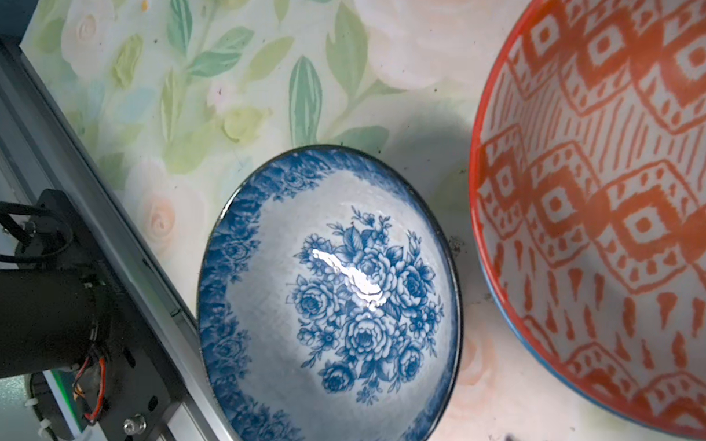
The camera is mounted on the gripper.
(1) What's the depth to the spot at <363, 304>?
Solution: Along the camera's viewing axis, the spot at <363, 304> is 18.0 centimeters out.
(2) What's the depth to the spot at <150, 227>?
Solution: Along the camera's viewing axis, the spot at <150, 227> is 29.1 centimeters out.
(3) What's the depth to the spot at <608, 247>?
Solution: Along the camera's viewing axis, the spot at <608, 247> is 12.9 centimeters out.
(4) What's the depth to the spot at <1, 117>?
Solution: Along the camera's viewing axis, the spot at <1, 117> is 38.5 centimeters out.
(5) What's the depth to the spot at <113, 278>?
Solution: Along the camera's viewing axis, the spot at <113, 278> is 29.1 centimeters out.
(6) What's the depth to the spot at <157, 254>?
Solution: Along the camera's viewing axis, the spot at <157, 254> is 28.4 centimeters out.
